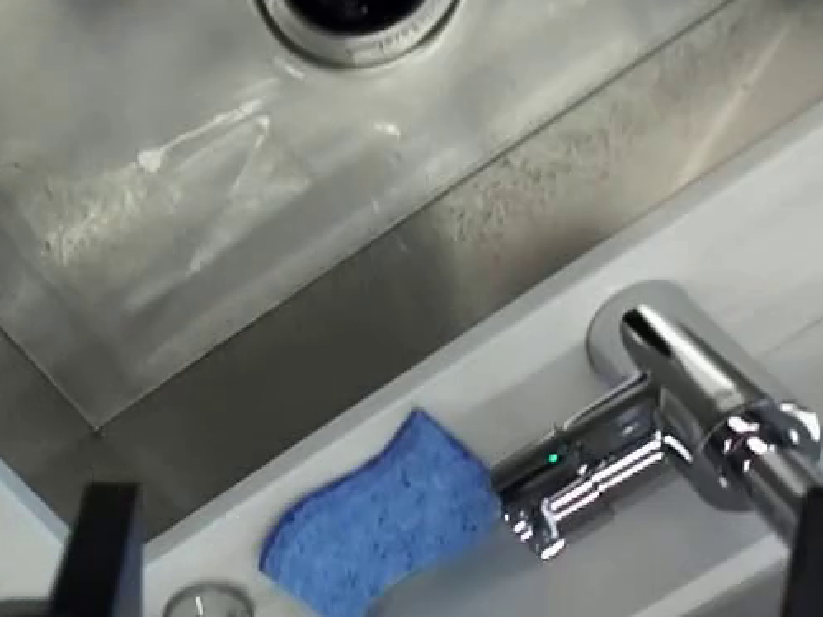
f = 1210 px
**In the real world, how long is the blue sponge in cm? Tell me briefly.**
Probably 10.8 cm.

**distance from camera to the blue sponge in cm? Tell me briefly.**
57.5 cm, roughly.

